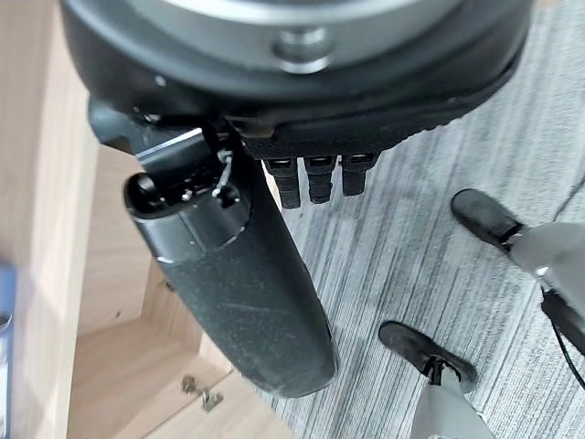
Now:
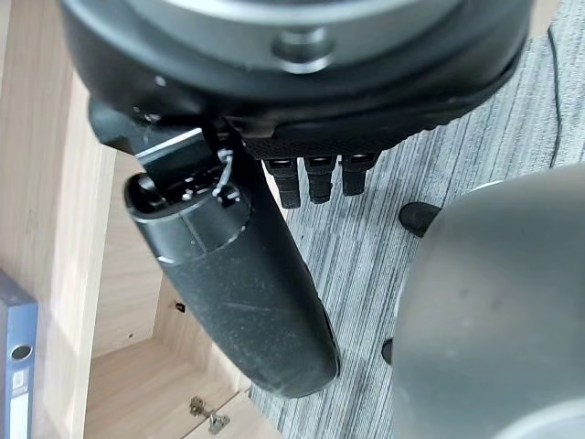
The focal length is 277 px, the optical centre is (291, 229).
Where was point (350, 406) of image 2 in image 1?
[346, 385]
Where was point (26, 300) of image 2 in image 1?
[2, 265]
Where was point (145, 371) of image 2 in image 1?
[134, 350]
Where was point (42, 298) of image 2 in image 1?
[22, 263]
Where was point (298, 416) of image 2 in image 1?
hidden
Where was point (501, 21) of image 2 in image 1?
on the gripper
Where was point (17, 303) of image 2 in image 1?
out of view
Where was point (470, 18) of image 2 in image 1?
on the gripper
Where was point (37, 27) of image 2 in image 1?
out of view
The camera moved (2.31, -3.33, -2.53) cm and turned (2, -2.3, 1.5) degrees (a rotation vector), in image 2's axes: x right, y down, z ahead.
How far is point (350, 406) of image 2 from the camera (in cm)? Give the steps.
Same point in image 1: (346, 385)
Lens distortion: small
With the camera's turn undone = (346, 385) rotated by (-2, 2.3, -1.5) degrees = (363, 398)
Disparity in x = 363 - 350 = 13 px
Pixels from centre = 363 - 291 = 72 px
Depth = (focal length * move right - pixels from centre * move ahead) / disparity = (277 * 2.31 - 72 * (-2.53)) / 13 = (639.87 - (-182.16)) / 13 = 822.03 / 13 = 63.2 cm
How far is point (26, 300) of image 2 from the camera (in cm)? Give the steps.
Same point in image 1: (2, 265)
Lens distortion: small
With the camera's turn undone = (2, 265) rotated by (-2, 2.3, -1.5) degrees = (24, 280)
Disparity in y = 280 - 300 = -20 px
Pixels from centre = 280 - 229 = 51 px
Depth = (focal length * move down - pixels from centre * move ahead) / disparity = (277 * (-3.33) - 51 * (-2.53)) / (-20) = (-922.41 - (-129.03)) / (-20) = -793.38 / (-20) = 39.7 cm
